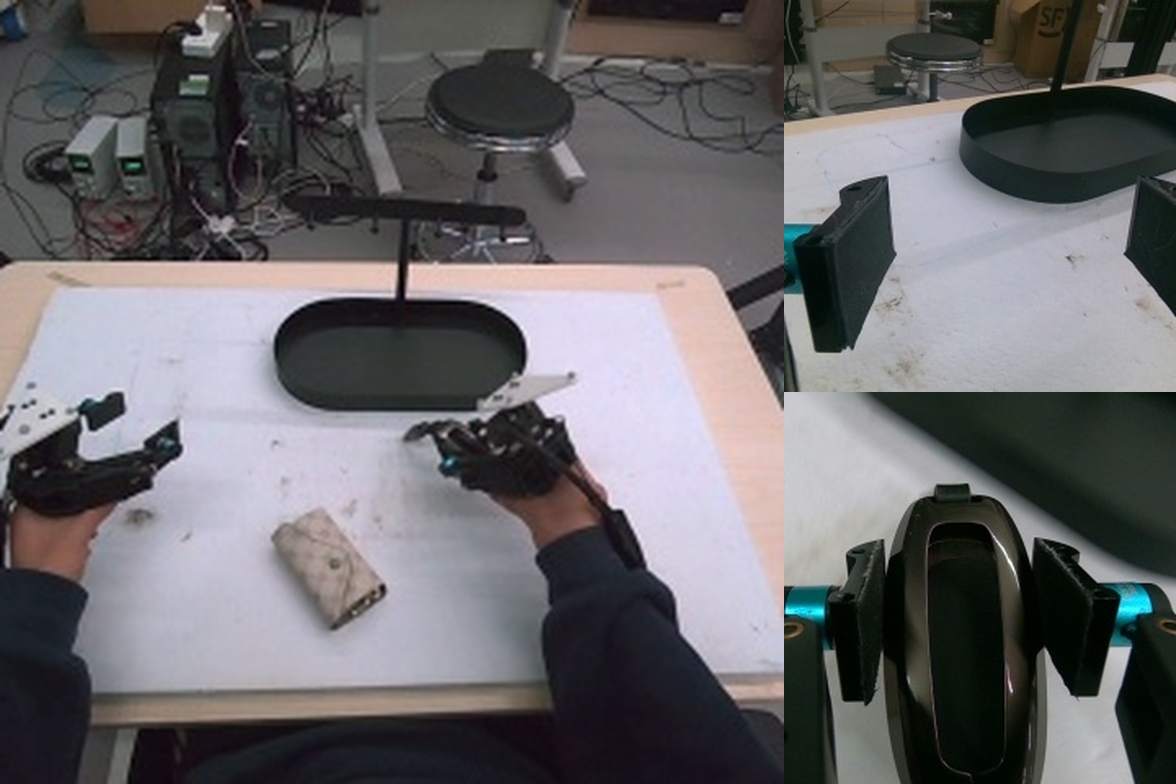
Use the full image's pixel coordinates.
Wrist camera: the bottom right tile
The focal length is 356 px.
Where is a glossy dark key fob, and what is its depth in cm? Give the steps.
Pixel: (961, 637)
Edges: (885, 638), (1035, 632)
Apparent span = √((1035 - 885)² + (638 - 632)²) = 150 px
True span ≈ 4.1 cm
Distance = focal length · true span / apparent span = 356 · 4.1 / 150 = 9.7 cm
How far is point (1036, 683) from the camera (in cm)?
9.5
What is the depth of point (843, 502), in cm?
18.2
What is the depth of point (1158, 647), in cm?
6.7
